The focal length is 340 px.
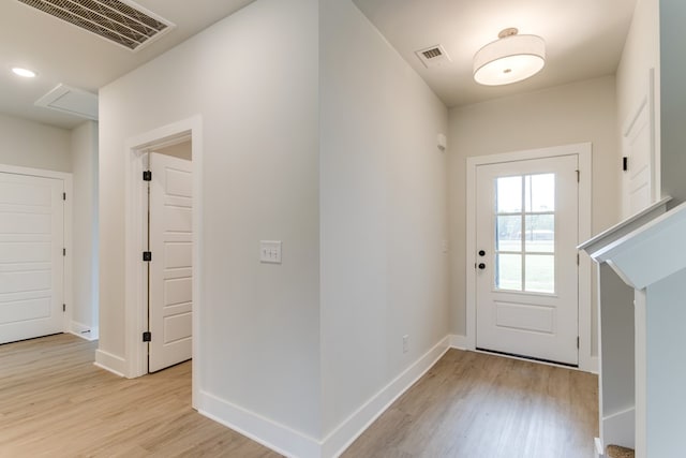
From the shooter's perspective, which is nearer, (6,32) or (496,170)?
(6,32)

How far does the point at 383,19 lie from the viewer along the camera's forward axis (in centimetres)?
228

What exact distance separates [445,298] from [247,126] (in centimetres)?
273

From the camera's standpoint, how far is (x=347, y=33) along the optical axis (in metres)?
2.08

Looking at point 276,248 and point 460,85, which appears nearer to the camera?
point 276,248

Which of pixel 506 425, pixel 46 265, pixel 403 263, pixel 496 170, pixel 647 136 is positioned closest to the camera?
pixel 647 136

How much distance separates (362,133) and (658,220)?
175 cm

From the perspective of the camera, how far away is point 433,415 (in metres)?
2.32

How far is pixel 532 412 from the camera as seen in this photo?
7.75 ft

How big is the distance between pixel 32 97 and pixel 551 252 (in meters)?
5.47

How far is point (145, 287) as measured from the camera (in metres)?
2.94

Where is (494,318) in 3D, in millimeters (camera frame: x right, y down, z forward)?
(1597, 937, 3543)

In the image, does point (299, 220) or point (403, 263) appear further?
point (403, 263)

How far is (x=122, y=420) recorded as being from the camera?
225 cm

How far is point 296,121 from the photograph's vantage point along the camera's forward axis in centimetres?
190

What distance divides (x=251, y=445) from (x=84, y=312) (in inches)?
141

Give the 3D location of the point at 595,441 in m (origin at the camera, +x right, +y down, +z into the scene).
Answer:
(1.42, 1.19, 1.89)

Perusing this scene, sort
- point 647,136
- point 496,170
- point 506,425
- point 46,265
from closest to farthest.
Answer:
point 647,136 < point 506,425 < point 496,170 < point 46,265

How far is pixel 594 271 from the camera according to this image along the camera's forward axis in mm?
3068

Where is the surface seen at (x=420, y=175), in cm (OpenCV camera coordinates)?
(72, -49, 310)

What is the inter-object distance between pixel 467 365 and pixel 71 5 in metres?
4.09

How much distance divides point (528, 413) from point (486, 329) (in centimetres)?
128

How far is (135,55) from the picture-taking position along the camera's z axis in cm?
268
